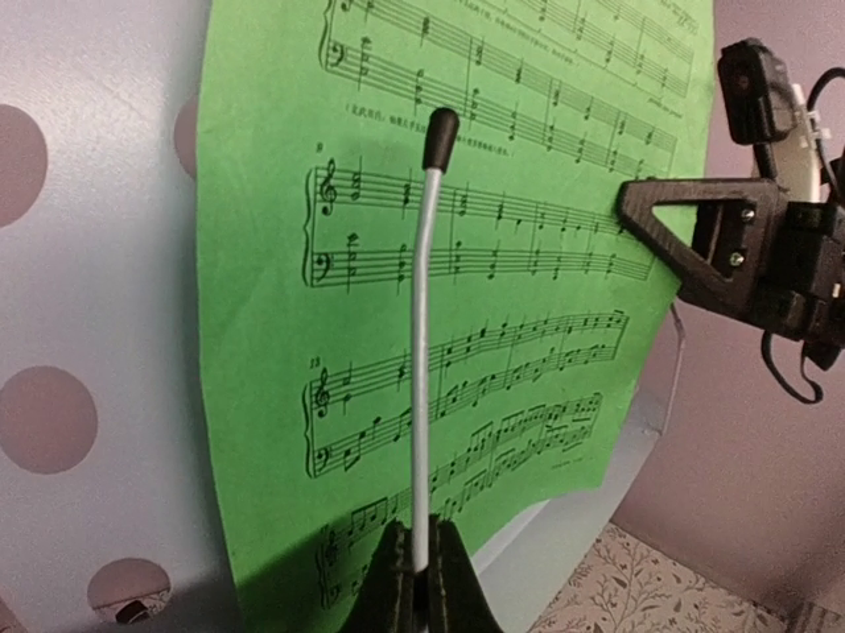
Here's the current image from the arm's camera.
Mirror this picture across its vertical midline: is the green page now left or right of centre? left
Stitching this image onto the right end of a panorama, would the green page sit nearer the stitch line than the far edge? no
